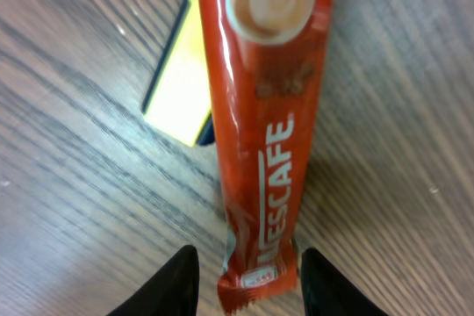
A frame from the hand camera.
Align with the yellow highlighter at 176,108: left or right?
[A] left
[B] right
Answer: A
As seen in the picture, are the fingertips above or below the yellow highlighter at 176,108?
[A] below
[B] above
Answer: A
